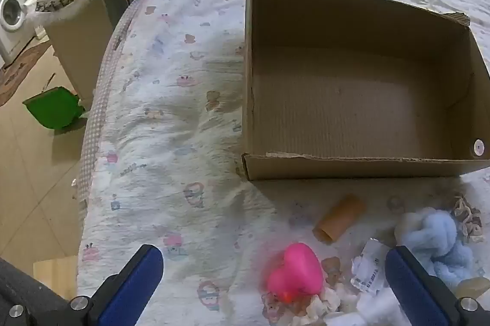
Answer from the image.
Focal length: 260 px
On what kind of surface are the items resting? A pale, printed cloth covering.
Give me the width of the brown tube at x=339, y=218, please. 0.026 m
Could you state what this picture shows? The picture shows a gripper's view of an empty cardboard box and a collection of small, mixed objects on a patterned cloth.
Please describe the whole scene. An open, empty cardboard box sits on a pale cloth printed with small figures, with a pink heart-shaped object, a brown cylinder, a fluffy blue item and various whitish items gathered below it. Two dark blue gripper fingers reach in from the bottom of the view. To the left, a green object lies on a tiled floor.
